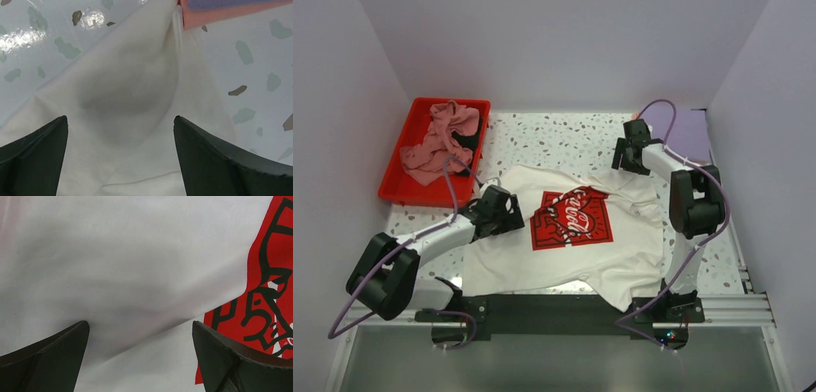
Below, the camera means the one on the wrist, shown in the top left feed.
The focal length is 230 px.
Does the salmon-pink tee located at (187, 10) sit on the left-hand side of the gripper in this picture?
no
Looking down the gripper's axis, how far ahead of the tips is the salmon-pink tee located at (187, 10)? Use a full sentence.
The approach depth from the fingertips to the salmon-pink tee located at (187, 10) is about 1.5 in.
